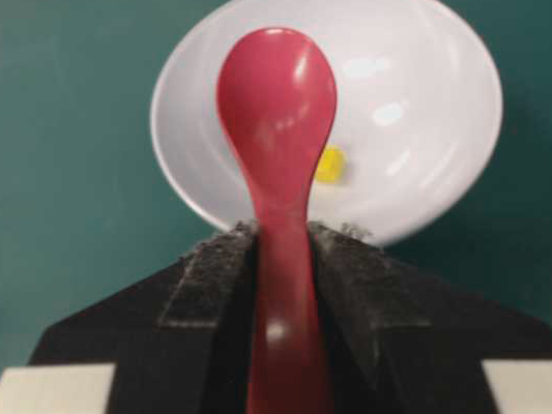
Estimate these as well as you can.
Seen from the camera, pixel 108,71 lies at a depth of 42.9 centimeters.
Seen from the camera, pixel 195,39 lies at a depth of 34.4 centimeters.
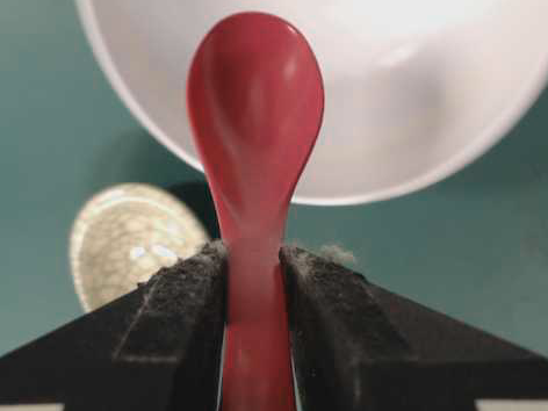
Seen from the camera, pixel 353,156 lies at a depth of 26.9 centimeters.
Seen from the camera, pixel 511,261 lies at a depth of 31.1 centimeters.
